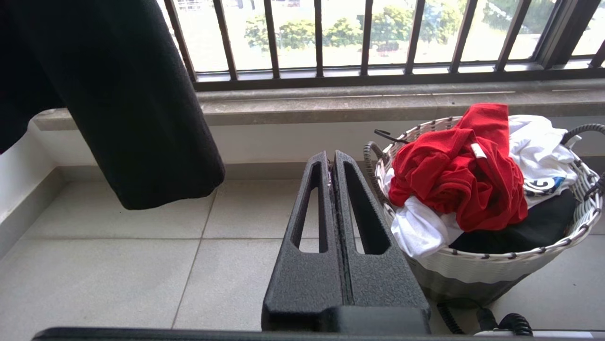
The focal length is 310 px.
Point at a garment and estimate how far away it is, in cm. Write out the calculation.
Pixel: (454, 167)
Opposite edges: (443, 130), (465, 231)
Apparent size = √((465 − 443)² + (231 − 130)²) = 103 px
Physical size ≈ 16.5 cm
Distance from the camera = focal length × physical size ÷ apparent size = 310 × 16.5 ÷ 103 = 49.7 cm
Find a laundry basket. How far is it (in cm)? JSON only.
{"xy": [456, 273], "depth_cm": 52.2}
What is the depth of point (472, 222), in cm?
47.3
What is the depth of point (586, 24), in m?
0.797
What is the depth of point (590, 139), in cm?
89.4
